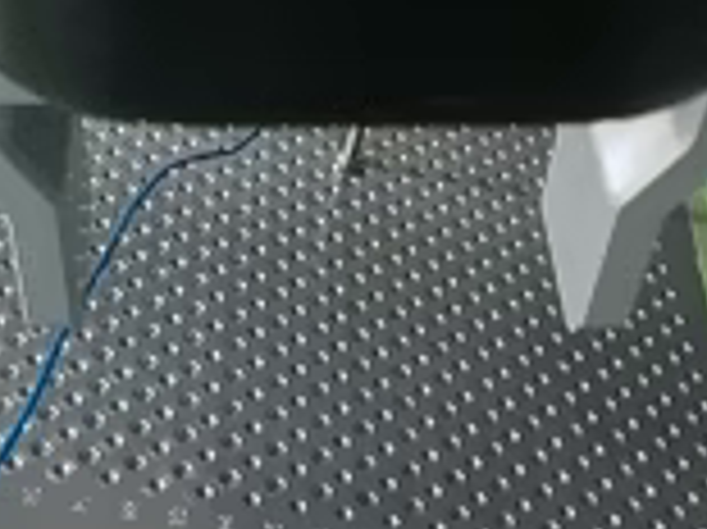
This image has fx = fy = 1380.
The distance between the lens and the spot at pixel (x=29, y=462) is 0.561 m.
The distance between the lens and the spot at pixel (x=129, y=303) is 0.646 m.
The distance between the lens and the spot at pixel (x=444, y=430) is 0.636 m.
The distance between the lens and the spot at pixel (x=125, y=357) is 0.618 m.
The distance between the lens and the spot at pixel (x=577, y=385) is 0.681 m.
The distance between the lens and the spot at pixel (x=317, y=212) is 0.733 m.
